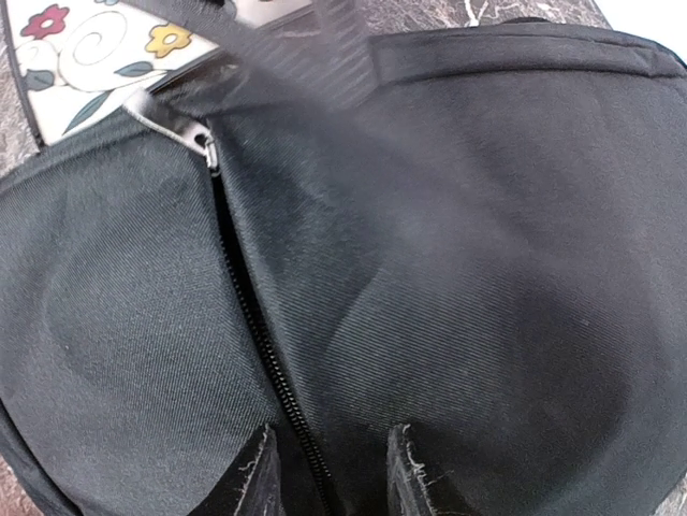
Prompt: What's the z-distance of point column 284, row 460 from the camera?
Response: About 9.5 cm.

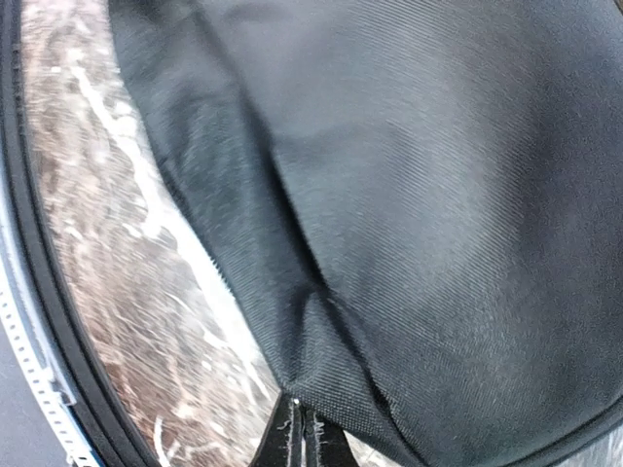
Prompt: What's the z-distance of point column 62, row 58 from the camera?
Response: About 18.5 cm.

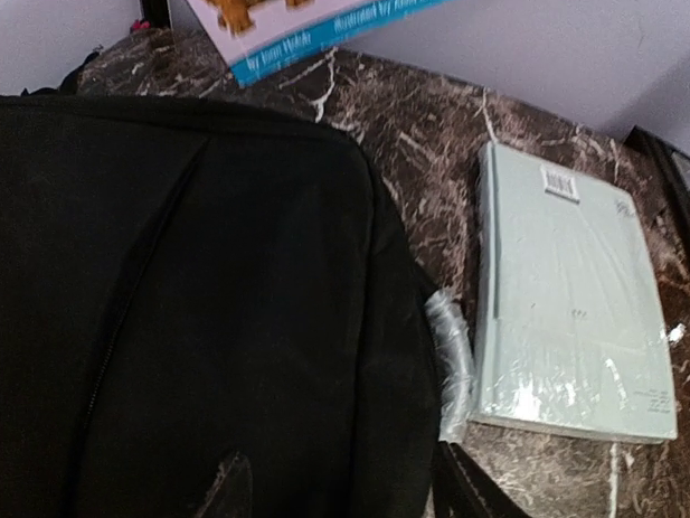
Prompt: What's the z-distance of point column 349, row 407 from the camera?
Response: About 13.8 cm.

